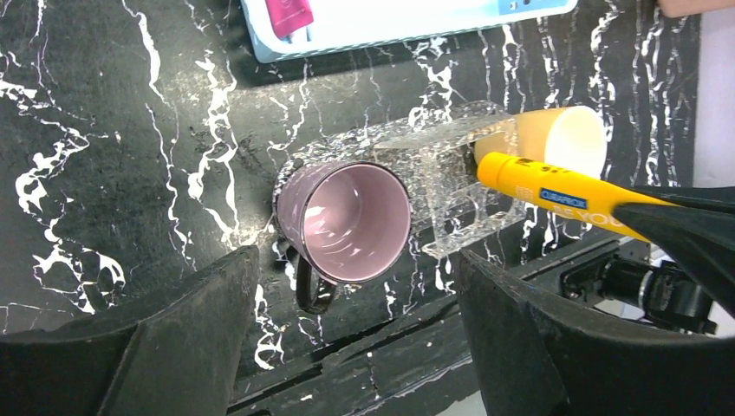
depth order the point at (693, 21) vs the point at (243, 185) - farther: the point at (693, 21)
proximity winner the point at (80, 192) vs the point at (710, 49): the point at (80, 192)
the point at (379, 243) depth (from camera): 30.8 cm
